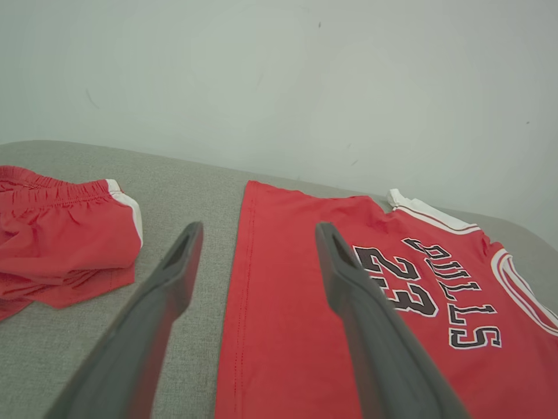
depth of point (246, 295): 249 mm
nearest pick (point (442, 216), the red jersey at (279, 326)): the red jersey at (279, 326)
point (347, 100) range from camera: 586 mm
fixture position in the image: not in this picture
